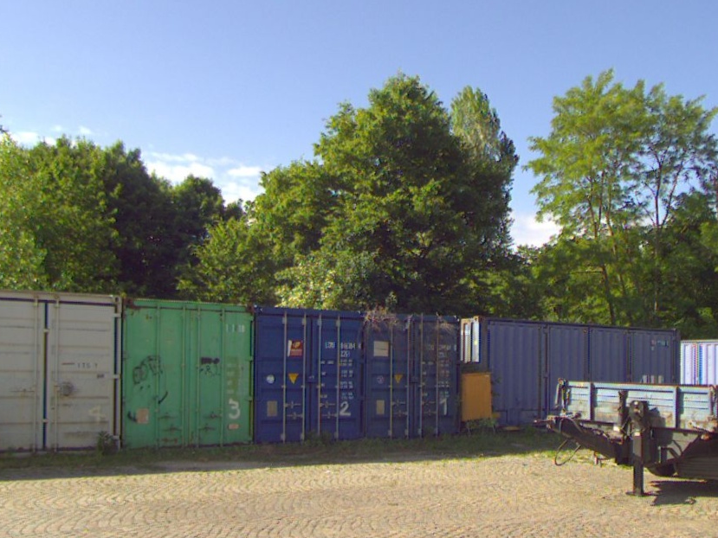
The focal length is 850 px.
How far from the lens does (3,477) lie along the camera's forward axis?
1016 cm

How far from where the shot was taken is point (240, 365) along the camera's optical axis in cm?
1528

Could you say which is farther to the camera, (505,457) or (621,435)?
(505,457)

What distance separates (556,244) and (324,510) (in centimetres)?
3439

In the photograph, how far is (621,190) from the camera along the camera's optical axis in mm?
46957

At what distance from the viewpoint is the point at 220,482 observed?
33.6 ft

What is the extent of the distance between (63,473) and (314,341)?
6524 millimetres

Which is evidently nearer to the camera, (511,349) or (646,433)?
(646,433)

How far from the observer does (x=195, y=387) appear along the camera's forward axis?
14.8 m

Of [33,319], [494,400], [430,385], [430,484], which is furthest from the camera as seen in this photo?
[494,400]

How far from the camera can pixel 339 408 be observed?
53.9 feet

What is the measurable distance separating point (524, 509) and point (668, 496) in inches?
90.2

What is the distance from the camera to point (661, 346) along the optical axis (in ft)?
74.9

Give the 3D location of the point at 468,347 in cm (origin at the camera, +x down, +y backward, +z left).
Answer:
(171, -1939, -248)

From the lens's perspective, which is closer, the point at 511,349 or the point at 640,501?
the point at 640,501

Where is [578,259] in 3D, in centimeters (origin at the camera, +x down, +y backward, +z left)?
(-46, -4622, -1171)

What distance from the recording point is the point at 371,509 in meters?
8.68

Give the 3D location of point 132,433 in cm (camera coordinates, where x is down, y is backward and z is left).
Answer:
(266, -1406, 380)

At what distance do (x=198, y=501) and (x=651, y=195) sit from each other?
128 feet

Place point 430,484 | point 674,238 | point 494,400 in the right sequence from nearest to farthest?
point 430,484 → point 494,400 → point 674,238

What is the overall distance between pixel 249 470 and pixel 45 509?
3.47 metres

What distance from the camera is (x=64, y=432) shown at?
13.5m

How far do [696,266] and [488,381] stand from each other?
28.4 meters
